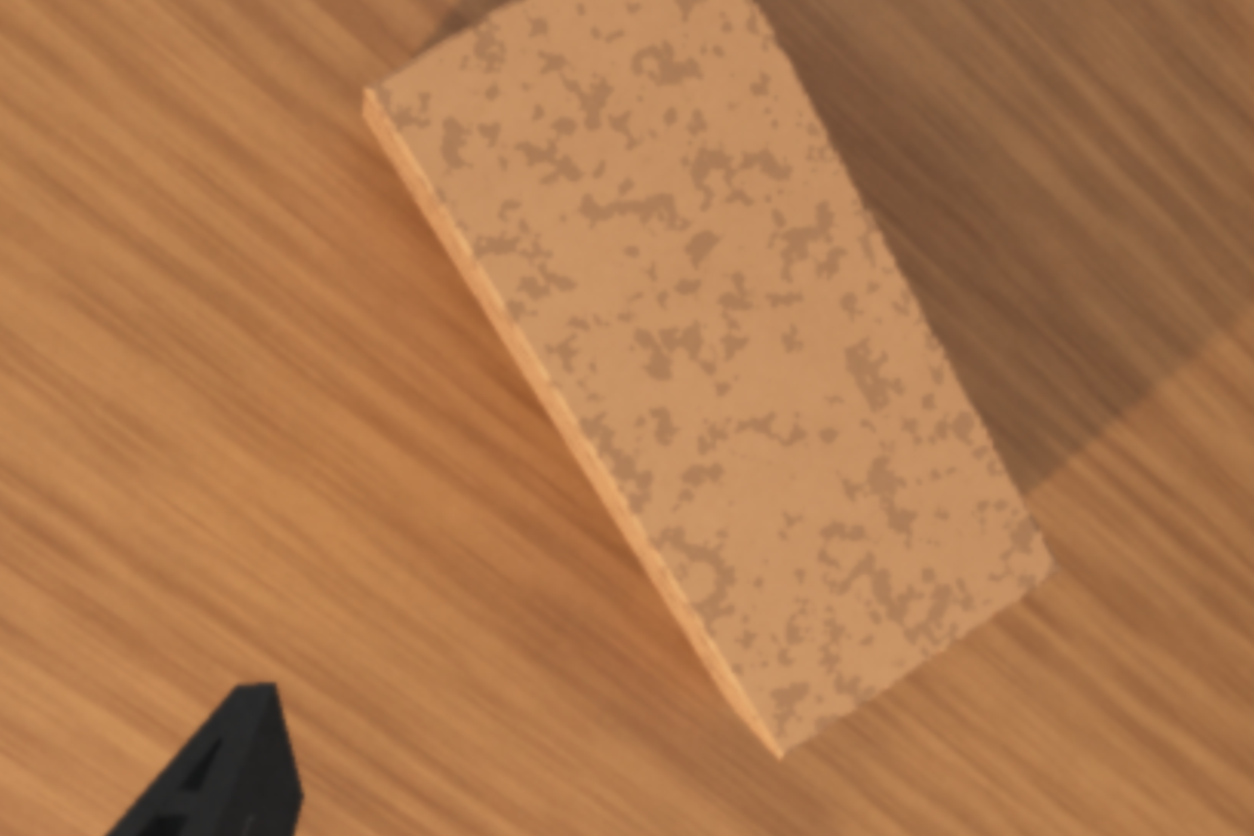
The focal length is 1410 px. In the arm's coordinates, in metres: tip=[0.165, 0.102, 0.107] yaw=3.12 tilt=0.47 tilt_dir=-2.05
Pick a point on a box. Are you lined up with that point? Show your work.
Box: pixel (714, 324)
Where the gripper would land: (573, 497)
Error right in the image ≈ 0.018 m
Error up in the image ≈ 0.029 m
Image right, in the arm's axes = (cos(yaw), sin(yaw)) = (cos(3.12), sin(3.12)) = (-1.000, 0.022)
Image up, in the arm's axes = (-sin(yaw), cos(yaw)) = (-0.022, -1.000)
Move = error right * image right + error up * image up = 0.018 * (-1.000, 0.022) + 0.029 * (-0.022, -1.000) = (-0.019, -0.029) m
Goal = tip + move = (0.165, 0.102) + (-0.019, -0.029) = (0.146, 0.073) m
Length of the move = sqrt((-0.019)^2 + (-0.029)^2) = 0.035 m
Lined up (within 0.02 m)? 0.035 >= 0.02, so no
